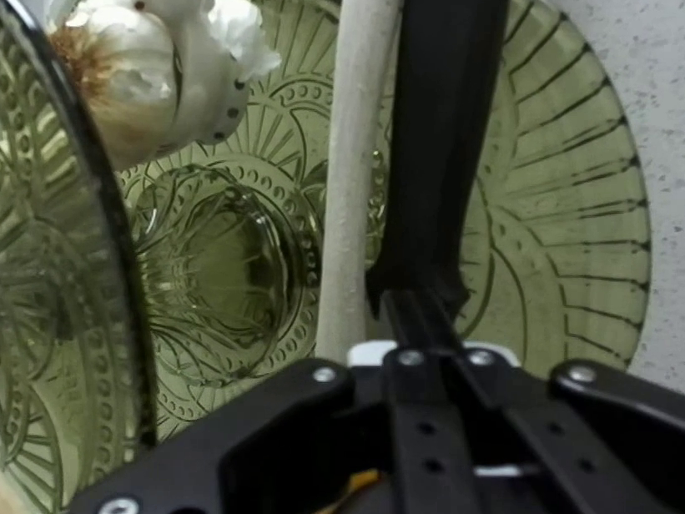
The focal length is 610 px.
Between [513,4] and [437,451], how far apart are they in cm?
13.6

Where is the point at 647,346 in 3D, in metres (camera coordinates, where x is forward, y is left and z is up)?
(0.281, -0.133, -0.040)

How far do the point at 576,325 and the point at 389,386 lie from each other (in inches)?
3.67

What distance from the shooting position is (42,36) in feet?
0.422

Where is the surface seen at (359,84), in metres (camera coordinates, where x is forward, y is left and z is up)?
(0.179, -0.005, 0.050)

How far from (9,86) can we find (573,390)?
0.135m

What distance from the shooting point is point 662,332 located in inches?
10.92

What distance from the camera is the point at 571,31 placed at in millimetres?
171

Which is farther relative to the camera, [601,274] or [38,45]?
[601,274]

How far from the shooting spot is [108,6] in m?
0.192

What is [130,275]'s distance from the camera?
12.1cm

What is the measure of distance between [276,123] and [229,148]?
0.024 metres

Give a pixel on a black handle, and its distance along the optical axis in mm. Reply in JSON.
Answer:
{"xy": [445, 116], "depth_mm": 179}

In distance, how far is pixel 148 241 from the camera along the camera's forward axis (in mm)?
260

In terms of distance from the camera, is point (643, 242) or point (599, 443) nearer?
point (599, 443)

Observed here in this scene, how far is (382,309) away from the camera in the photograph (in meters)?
0.160

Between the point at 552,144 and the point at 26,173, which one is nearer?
the point at 26,173

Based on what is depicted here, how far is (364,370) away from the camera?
0.432 ft

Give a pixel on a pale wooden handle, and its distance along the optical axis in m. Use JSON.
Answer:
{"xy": [350, 166], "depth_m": 0.184}
